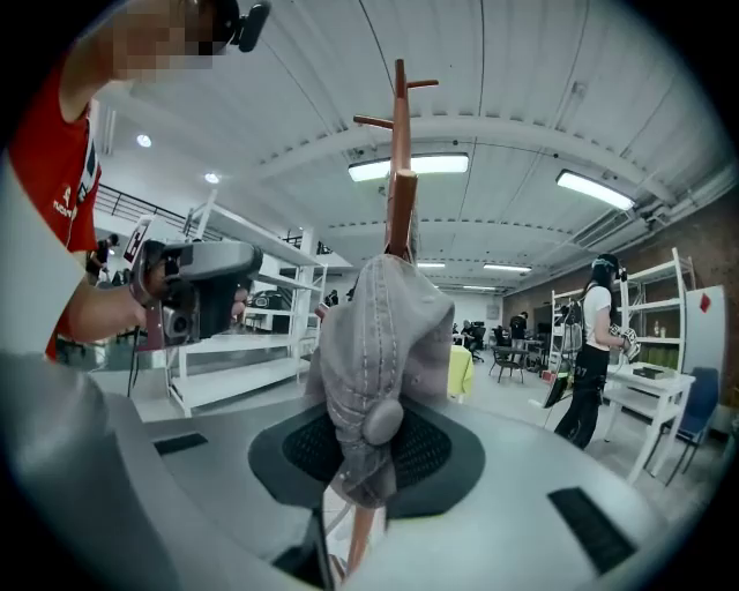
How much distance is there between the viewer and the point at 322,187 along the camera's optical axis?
2.239 metres

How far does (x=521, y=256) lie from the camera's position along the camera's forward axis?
11.361ft

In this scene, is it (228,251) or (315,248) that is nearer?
(228,251)

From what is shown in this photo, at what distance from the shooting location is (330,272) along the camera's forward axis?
16.472 feet

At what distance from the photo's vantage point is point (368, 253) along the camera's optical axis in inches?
174.85

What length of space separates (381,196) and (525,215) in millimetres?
2369

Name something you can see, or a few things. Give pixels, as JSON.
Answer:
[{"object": "rack pole", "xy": [398, 174]}, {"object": "cap", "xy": [377, 345]}]

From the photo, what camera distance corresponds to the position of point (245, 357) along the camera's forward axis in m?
2.386

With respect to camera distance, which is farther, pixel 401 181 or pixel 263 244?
pixel 263 244

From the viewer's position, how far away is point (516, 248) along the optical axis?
10.377 feet

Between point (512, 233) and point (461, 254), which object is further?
point (461, 254)

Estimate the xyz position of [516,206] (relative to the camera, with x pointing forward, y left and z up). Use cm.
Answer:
(198.4, -217.7, 137.2)

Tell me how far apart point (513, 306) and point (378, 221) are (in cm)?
504.7

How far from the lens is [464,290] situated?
504.2 centimetres

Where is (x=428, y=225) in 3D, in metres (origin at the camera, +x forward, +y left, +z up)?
(3.006, -1.060, 1.329)

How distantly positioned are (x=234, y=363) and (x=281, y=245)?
1.990 m

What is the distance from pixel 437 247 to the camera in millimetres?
3857

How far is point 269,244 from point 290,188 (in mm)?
1065
